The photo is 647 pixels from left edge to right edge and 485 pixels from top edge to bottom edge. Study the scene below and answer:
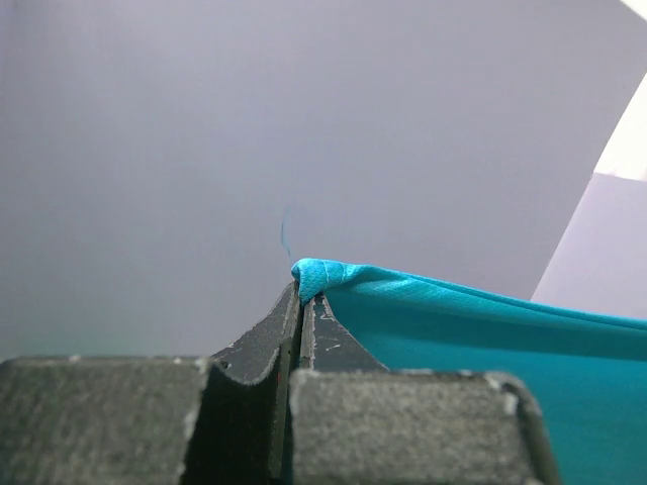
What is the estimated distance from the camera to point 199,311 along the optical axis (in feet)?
2.589

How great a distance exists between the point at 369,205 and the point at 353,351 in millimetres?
710

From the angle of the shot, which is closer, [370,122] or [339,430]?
[339,430]

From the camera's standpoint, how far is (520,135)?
0.798 metres

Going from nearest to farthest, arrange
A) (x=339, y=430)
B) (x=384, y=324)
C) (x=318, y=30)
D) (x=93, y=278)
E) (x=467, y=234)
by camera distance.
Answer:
1. (x=339, y=430)
2. (x=384, y=324)
3. (x=318, y=30)
4. (x=93, y=278)
5. (x=467, y=234)

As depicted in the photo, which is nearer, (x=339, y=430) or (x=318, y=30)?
(x=339, y=430)

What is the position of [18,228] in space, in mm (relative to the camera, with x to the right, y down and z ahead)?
(-513, -27, 662)

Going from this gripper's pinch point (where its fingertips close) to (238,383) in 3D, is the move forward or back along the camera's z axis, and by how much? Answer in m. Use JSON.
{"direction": "back", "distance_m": 0.108}

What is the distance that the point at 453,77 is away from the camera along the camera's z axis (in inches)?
28.68

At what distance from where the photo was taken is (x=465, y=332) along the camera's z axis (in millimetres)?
188

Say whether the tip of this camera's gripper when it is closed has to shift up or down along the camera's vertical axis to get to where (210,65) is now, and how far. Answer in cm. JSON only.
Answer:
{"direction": "up", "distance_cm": 31.3}

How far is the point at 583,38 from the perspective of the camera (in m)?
0.756

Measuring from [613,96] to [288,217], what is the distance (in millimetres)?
717

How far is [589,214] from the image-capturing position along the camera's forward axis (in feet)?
3.036

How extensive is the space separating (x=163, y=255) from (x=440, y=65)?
61.9cm

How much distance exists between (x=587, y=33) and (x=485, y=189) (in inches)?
13.56

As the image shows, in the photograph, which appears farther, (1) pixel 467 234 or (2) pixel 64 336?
(1) pixel 467 234

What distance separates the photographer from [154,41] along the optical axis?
0.619 m

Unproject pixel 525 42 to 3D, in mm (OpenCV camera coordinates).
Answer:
(382, -380, 736)

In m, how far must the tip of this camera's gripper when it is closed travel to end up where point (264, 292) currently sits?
0.669

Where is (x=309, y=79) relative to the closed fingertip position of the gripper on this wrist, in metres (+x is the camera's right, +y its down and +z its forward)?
(-0.015, -0.304, 0.533)

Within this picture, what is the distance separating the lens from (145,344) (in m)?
0.783

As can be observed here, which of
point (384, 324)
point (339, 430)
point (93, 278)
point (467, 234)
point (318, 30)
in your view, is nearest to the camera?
point (339, 430)

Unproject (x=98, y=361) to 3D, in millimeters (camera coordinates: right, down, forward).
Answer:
(-20, 10, 35)

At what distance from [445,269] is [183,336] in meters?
0.570

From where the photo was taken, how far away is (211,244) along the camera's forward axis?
74.9 cm

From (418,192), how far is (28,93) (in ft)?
2.246
